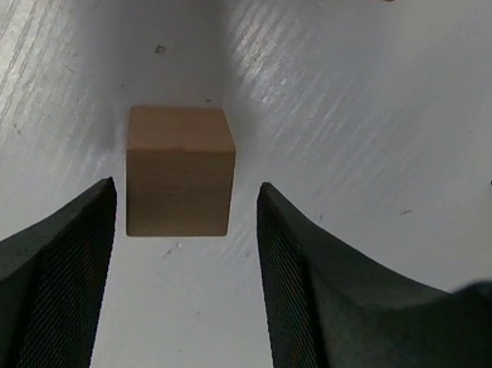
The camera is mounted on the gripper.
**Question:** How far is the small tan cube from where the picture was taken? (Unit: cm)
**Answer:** 13.0 cm

